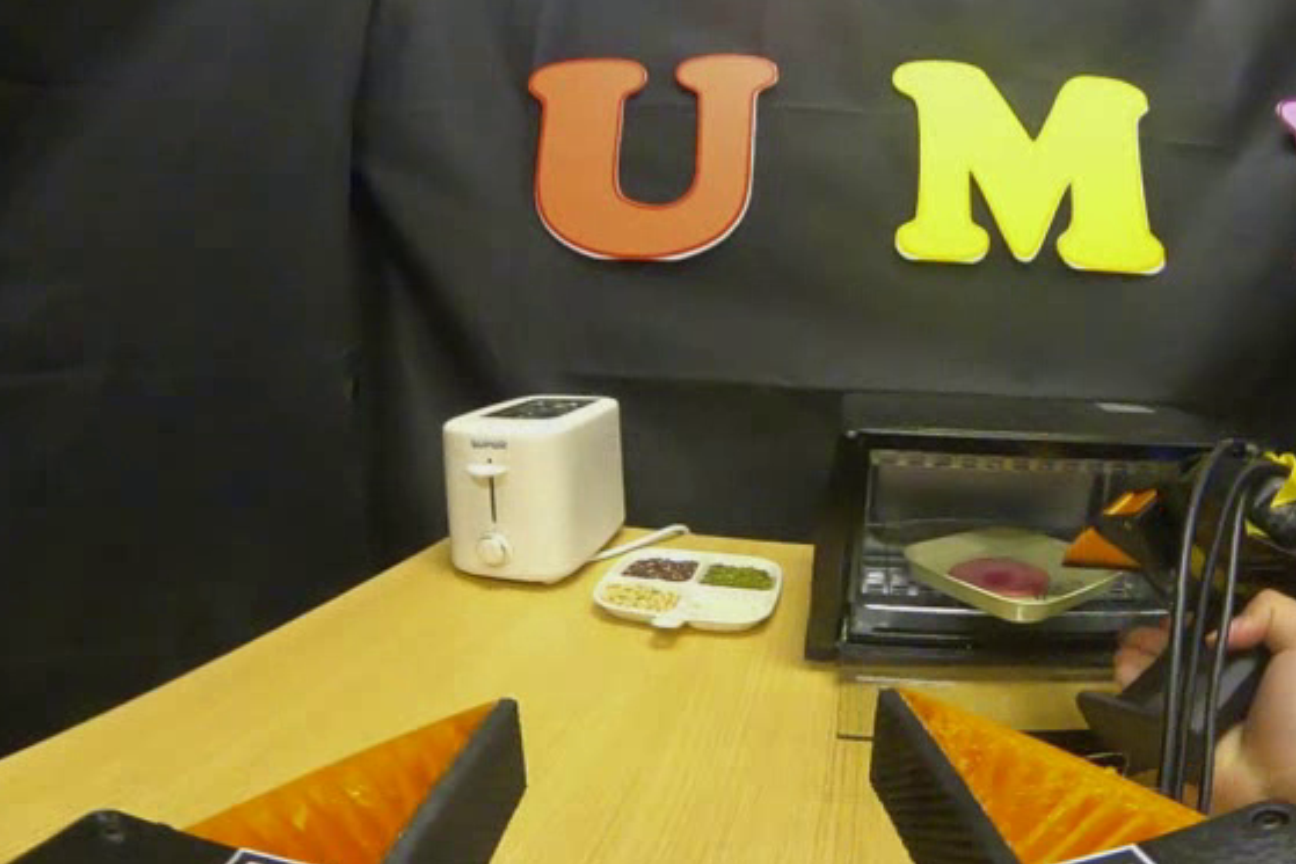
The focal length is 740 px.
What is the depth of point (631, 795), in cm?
33.1
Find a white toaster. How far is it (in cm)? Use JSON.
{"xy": [534, 450], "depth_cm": 58.3}
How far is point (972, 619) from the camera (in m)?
0.487
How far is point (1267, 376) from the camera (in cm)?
71.4
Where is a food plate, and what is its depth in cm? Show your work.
Position in the image: (668, 589)
Edge pixels: (597, 582), (777, 598)
Apparent size = √((777 - 597)² + (598 - 582)²) = 181 px
Actual size ≈ 14.8 cm
Distance = focal length × actual size / apparent size = 740 × 14.8 / 181 = 60.5 cm
